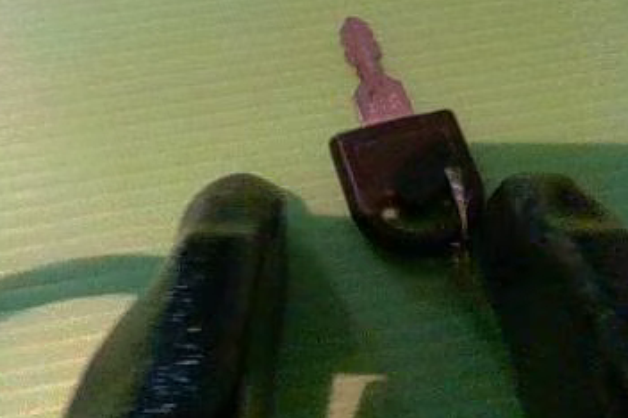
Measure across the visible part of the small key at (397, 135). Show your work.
Physical size ≈ 2.1 cm
Edge pixels: (333, 162), (452, 112)
Size in pixels = √((452 − 333)² + (162 − 112)²) = 129 px
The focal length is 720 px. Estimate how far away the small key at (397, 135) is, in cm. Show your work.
Depth = focal length × physical size ÷ size in pixels = 720 × 2.1 ÷ 129 = 11.7 cm
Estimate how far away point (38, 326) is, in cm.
10.4
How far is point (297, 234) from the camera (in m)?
0.110
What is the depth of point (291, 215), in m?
0.111
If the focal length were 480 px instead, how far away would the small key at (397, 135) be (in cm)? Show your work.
Depth = focal length × physical size ÷ size in pixels = 480 × 2.1 ÷ 129 = 7.8 cm
